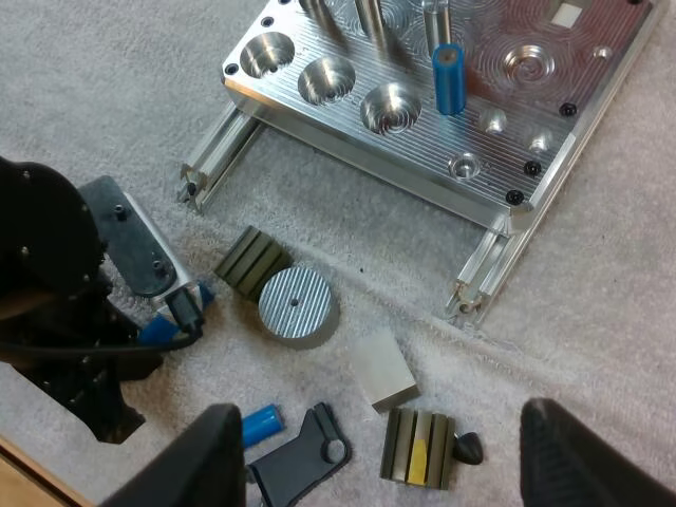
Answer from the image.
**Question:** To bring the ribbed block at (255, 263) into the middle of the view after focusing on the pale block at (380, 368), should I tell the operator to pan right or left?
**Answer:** left

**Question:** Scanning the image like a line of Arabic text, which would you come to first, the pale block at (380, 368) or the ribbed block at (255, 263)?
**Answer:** the pale block

